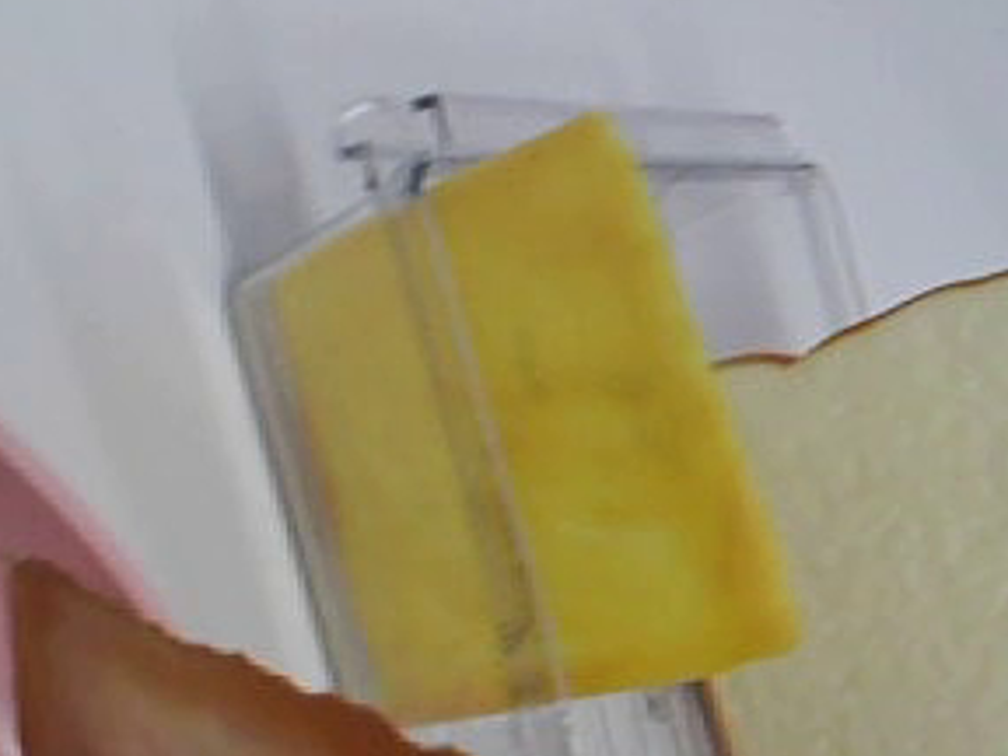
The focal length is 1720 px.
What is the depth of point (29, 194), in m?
0.264
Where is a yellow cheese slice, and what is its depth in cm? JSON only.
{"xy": [547, 526], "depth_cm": 25.8}
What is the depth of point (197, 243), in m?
0.288
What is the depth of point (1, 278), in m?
0.257
